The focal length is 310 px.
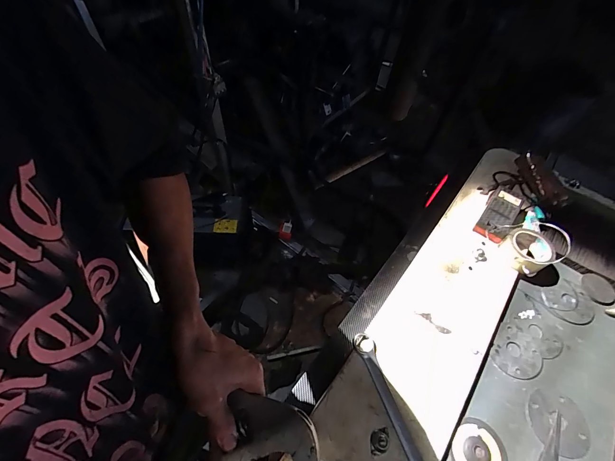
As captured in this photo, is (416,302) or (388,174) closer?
(416,302)

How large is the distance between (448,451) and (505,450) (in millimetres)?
105

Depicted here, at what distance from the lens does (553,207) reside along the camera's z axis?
797mm

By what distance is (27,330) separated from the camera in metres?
0.20

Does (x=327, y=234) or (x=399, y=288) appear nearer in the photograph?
(x=399, y=288)

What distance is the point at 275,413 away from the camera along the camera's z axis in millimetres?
332

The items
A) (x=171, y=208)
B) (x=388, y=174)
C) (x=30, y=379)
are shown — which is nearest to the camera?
(x=30, y=379)

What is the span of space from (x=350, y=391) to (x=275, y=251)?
110.5 cm

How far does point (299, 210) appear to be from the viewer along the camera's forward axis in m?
1.68

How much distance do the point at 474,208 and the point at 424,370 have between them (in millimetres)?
437

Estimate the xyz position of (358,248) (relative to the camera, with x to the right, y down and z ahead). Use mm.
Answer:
(276, 98, 1640)

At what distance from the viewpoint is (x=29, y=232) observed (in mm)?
187

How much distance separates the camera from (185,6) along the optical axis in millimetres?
906

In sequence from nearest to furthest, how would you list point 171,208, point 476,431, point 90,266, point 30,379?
point 30,379
point 90,266
point 171,208
point 476,431

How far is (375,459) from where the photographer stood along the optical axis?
19.53 inches

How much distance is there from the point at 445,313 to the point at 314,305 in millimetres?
907

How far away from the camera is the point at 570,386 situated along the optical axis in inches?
23.26

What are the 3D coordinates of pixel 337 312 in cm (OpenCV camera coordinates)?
(14.5, 39.5, 146.6)

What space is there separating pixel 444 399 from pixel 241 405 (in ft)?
1.35

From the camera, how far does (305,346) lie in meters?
1.36

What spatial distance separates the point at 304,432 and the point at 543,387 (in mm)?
541

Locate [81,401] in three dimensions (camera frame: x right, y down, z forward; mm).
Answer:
(-184, 139, 249)

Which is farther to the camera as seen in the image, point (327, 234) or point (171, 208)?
point (327, 234)
